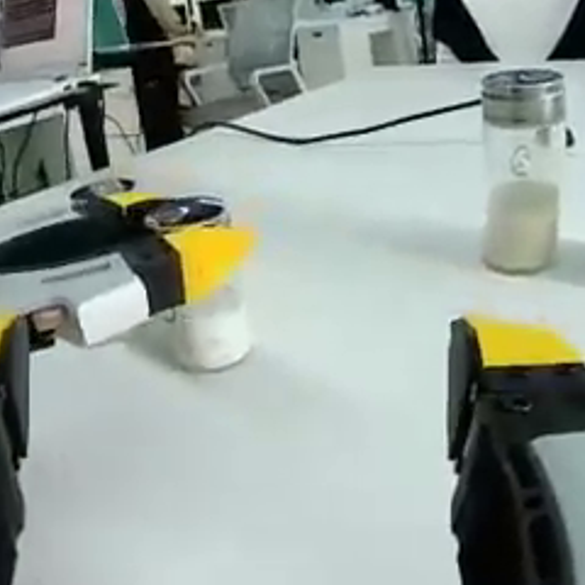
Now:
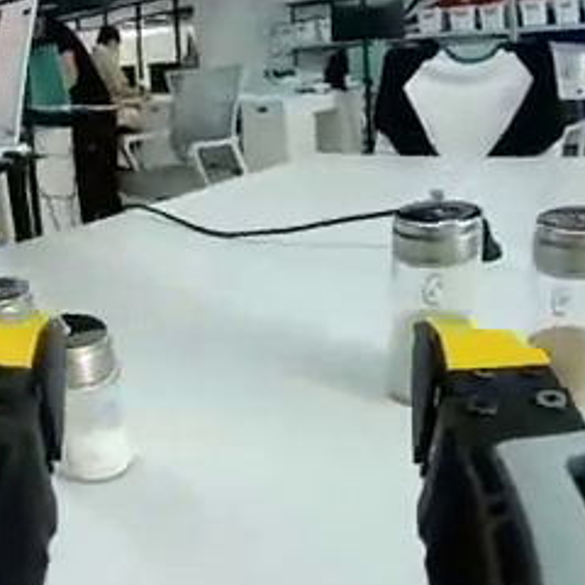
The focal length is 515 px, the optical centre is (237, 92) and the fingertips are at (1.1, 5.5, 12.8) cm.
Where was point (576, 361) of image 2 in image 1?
out of view
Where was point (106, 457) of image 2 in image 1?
[225, 343]
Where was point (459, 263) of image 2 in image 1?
[545, 126]
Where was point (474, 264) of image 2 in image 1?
[558, 132]
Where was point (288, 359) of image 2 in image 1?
[384, 242]
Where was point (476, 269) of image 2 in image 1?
[560, 141]
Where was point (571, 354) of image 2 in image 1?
out of view
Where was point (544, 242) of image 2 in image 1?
out of view
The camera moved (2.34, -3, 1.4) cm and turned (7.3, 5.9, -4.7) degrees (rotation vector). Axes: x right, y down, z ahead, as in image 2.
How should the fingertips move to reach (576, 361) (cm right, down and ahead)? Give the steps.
Match in image 1: out of view, so can't triangulate
Depth by eye ~ 20.2 cm
Right of the camera ~ 18.1 cm
Down from the camera ~ 14.4 cm
From the fingertips = (right, down, depth) - fingertips = (18.1, 14.4, 20.2) - (1.1, 5.5, 12.8) = (17.0, 8.9, 7.4) cm
Would closing now pinch that exact spot? no
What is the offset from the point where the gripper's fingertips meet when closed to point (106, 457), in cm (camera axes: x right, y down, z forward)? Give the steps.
Match in image 1: (225, 343)
Lens distortion: too large to triangulate
Depth by eye ~ 20.9 cm
Right of the camera ~ -6.7 cm
Down from the camera ~ 18.7 cm
From the fingertips = (right, down, depth) - fingertips = (-6.7, 18.7, 20.9) - (1.1, 5.5, 12.8) = (-7.8, 13.2, 8.1) cm
Would closing now pinch that exact spot? no
